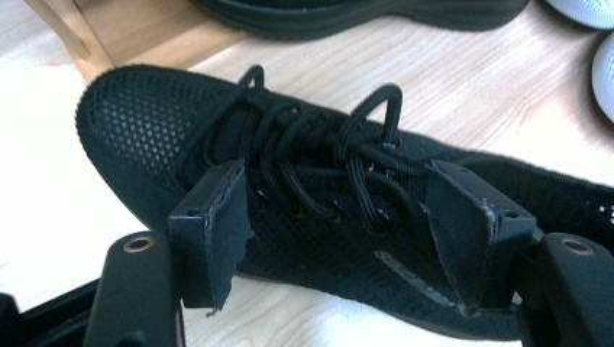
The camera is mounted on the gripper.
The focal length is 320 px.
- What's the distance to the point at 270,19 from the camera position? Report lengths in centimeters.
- About 20.6 cm from the camera.
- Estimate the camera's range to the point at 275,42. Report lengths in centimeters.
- 23.5 cm or so.
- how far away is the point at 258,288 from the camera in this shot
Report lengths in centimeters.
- About 18.7 cm.
